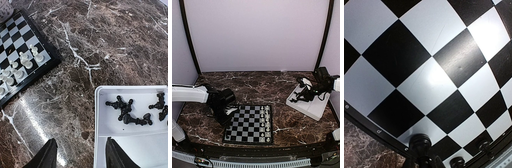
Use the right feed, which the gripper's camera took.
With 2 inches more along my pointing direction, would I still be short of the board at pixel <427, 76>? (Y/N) N
